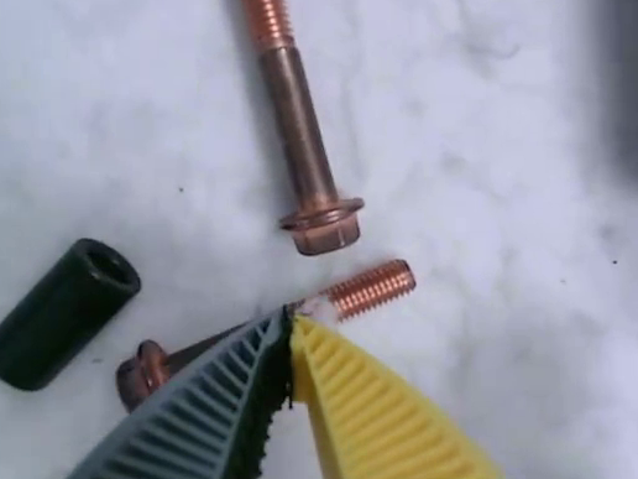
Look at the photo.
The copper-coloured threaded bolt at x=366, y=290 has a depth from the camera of 135 mm.
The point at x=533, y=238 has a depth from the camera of 145 mm.
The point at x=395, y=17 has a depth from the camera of 132 mm.
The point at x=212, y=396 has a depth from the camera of 100 mm.
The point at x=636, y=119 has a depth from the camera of 140 mm.
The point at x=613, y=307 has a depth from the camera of 151 mm.
